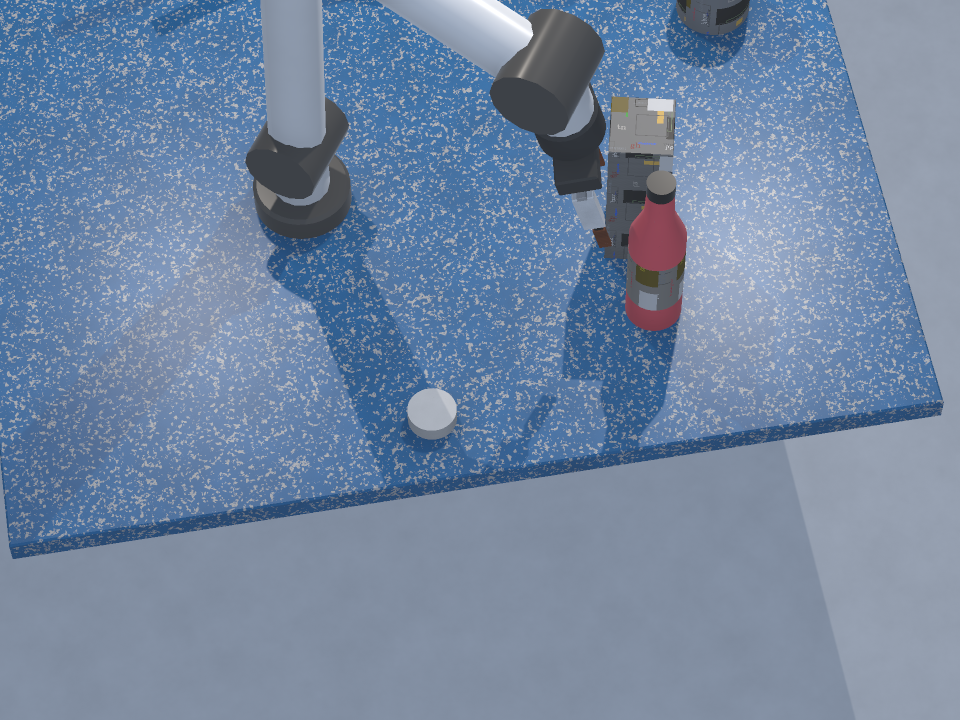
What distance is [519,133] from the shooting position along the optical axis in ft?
11.281

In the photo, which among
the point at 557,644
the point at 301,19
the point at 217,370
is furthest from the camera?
the point at 557,644

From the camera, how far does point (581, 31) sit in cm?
290.3

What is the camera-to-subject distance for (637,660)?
155.14 inches

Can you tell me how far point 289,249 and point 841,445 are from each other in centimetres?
103.4

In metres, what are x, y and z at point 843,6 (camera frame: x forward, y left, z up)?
(4.486, -0.524, 0.509)

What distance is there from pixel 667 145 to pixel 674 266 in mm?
125

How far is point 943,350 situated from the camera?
417.8 centimetres

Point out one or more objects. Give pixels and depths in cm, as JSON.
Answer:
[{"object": "box", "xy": [635, 161], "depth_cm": 319.4}]

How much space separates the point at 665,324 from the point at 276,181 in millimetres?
439

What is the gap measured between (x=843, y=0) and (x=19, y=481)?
1746 millimetres

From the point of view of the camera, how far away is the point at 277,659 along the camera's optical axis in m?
3.947

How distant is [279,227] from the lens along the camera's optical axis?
3.354 m

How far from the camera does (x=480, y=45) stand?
290.3cm

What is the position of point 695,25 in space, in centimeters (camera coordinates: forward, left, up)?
(349.4, -24.2, 37.5)

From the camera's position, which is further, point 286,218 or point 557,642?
point 557,642

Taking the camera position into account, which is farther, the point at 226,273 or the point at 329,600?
the point at 329,600

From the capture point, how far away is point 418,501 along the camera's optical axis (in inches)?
160.05
